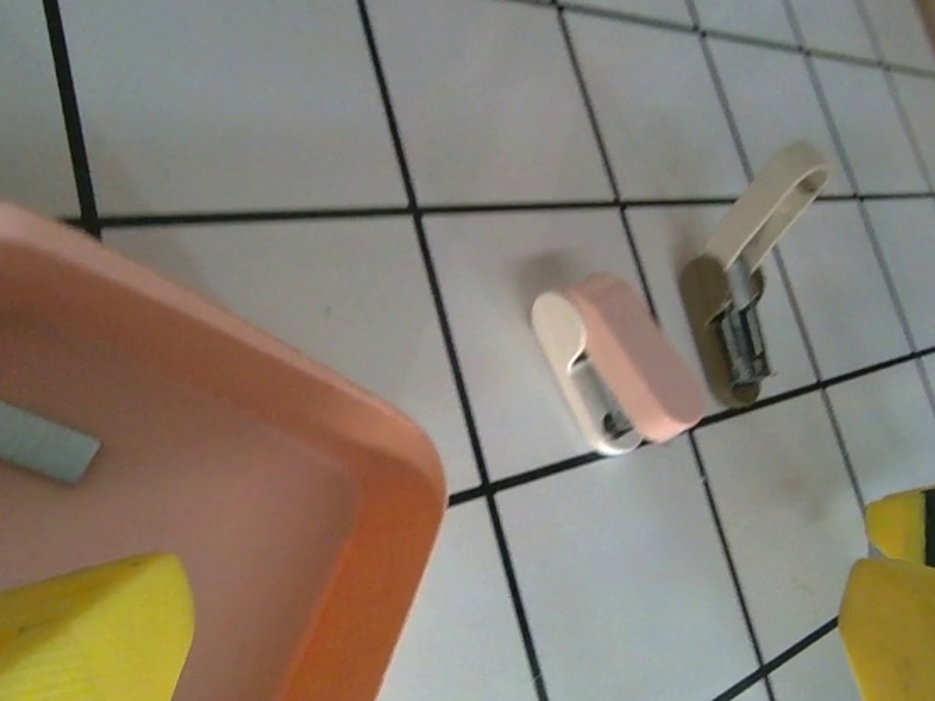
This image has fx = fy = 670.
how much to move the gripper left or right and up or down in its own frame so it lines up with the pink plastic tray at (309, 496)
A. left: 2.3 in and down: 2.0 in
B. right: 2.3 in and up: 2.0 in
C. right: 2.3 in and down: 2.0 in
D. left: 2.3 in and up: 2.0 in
A. left: 2.3 in and down: 2.0 in
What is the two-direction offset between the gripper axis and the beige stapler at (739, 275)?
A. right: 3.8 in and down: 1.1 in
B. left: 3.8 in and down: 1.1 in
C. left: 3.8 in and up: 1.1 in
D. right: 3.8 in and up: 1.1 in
A. right: 3.8 in and down: 1.1 in
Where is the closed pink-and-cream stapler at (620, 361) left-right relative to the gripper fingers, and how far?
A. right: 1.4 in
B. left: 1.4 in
A. right: 1.4 in
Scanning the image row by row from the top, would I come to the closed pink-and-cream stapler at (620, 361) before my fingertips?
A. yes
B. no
A. yes
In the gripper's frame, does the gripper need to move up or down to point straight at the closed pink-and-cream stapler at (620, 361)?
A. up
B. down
B. down
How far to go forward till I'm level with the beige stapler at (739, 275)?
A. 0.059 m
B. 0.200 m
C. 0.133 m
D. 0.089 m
B. 0.200 m
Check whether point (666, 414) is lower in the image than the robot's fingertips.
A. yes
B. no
B. no
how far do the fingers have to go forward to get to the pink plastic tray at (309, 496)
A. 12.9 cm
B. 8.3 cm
B. 8.3 cm
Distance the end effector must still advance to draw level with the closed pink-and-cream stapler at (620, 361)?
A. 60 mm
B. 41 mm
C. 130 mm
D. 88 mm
C. 130 mm
